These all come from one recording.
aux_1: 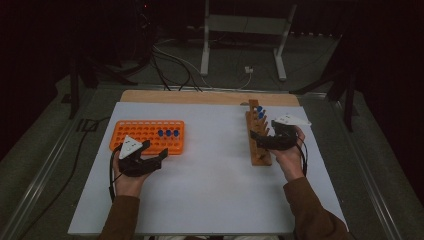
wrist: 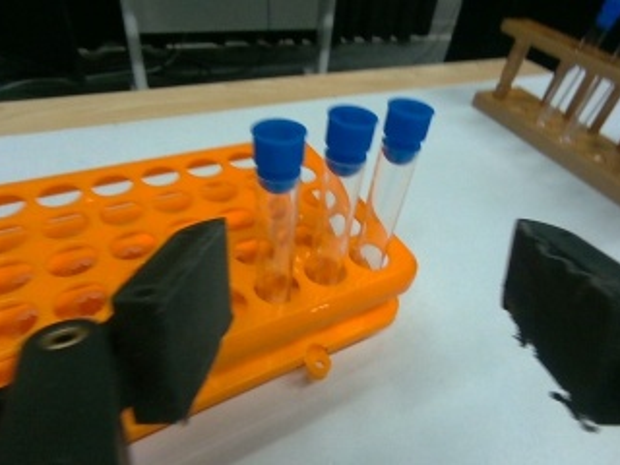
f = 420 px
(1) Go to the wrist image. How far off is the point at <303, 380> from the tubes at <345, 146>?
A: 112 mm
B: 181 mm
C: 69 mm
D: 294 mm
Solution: A: 112 mm
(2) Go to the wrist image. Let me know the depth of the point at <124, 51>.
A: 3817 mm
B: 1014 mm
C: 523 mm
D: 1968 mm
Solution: D: 1968 mm
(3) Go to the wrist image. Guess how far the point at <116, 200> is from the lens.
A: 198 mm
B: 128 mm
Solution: A: 198 mm
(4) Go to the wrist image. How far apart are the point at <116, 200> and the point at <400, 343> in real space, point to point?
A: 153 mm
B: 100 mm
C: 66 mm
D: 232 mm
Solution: A: 153 mm
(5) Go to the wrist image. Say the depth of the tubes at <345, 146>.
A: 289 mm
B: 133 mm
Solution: B: 133 mm
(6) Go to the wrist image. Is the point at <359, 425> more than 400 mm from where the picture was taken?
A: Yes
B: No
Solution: B: No
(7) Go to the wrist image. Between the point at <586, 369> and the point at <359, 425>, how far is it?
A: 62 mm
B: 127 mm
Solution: B: 127 mm
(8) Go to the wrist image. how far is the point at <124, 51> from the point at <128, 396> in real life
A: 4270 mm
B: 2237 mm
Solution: B: 2237 mm
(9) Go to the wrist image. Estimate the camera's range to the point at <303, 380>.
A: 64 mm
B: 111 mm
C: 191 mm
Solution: C: 191 mm
